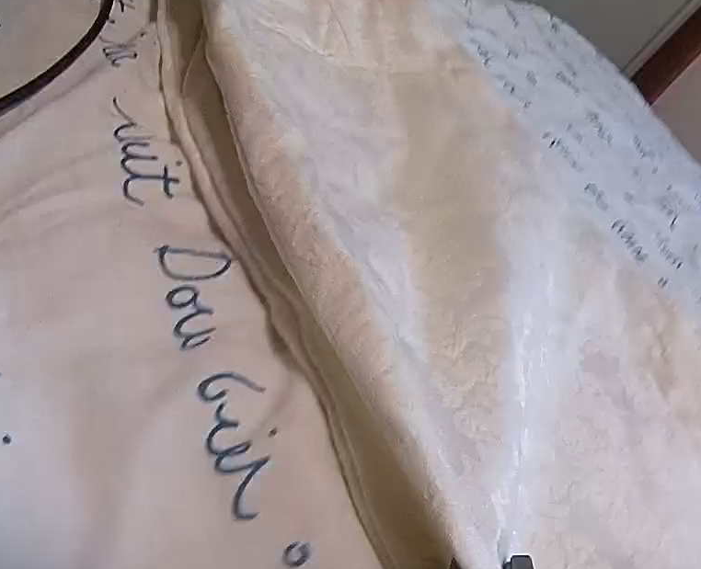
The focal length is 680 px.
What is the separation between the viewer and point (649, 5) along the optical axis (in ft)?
4.617

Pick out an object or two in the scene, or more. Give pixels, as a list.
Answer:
- cream towel (458, 240)
- black cable (40, 83)

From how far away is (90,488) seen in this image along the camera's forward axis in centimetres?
13.0

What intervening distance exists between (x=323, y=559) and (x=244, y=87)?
0.140 meters

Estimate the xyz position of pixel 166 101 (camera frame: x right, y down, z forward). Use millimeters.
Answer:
(-66, -65, 230)

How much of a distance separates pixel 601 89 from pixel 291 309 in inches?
22.33

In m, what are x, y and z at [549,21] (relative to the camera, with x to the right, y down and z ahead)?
(0.210, -0.308, 0.726)

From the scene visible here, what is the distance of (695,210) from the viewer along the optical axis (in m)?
0.541

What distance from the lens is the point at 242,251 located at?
0.188 metres

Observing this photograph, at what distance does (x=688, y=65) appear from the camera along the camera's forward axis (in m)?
1.524

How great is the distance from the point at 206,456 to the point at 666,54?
1.721 meters

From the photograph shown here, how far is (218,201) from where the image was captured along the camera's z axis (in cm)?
19.7

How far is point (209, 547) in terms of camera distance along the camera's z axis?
5.14 inches

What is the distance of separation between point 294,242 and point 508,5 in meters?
0.573

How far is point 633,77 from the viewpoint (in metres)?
1.603
